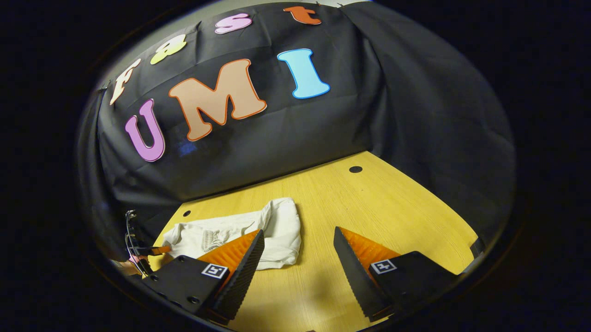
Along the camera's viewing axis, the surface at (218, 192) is 66.0 centimetres out.
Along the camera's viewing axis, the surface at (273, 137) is 57.0 centimetres out.
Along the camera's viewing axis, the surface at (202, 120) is 46.9 centimetres out.
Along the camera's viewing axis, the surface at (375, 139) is 65.6 centimetres out.
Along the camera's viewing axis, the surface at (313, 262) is 26.9 centimetres out.
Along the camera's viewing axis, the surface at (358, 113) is 57.7 centimetres out.
